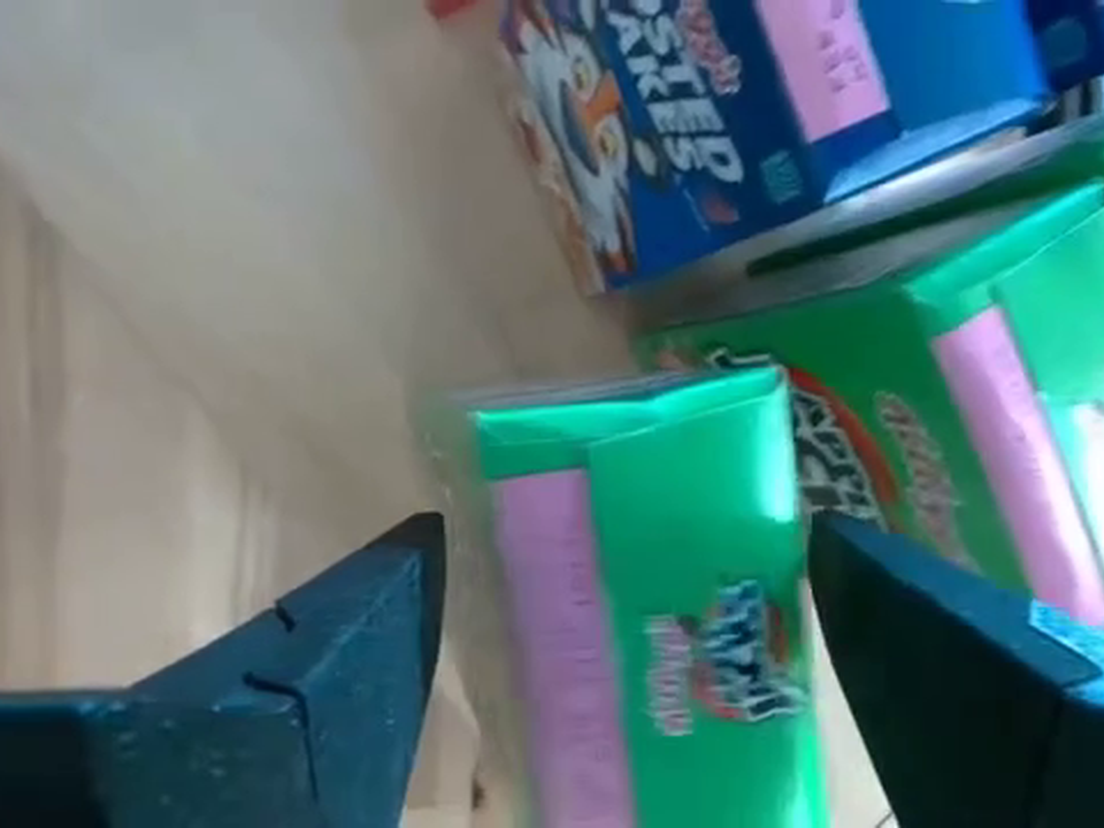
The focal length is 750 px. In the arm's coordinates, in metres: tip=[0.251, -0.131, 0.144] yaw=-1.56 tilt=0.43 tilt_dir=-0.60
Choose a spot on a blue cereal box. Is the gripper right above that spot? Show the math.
Blue cereal box: at (716, 113)
Going straight down, the gripper lands at: (640, 543)
Offset right in the picture ≈ 0.018 m
Offset up in the picture ≈ 0.069 m
Picture right, in the arm's axes = (cos(yaw), sin(yaw)) = (cos(-1.56), sin(-1.56)) = (0.011, -1.000)
Picture up, in the arm's axes = (-sin(yaw), cos(yaw)) = (1.000, 0.011)
Move = offset right × picture right + offset up × picture up = 0.018 × (0.011, -1.000) + 0.069 × (1.000, 0.011) = (0.069, -0.017) m
Target = tip + move = (0.251, -0.131) + (0.069, -0.017) = (0.320, -0.148) m
Length of the move = √(0.069² + (-0.017)²) = 0.071 m
Lined up (within 0.02 m)? 0.071 ≥ 0.02, so no
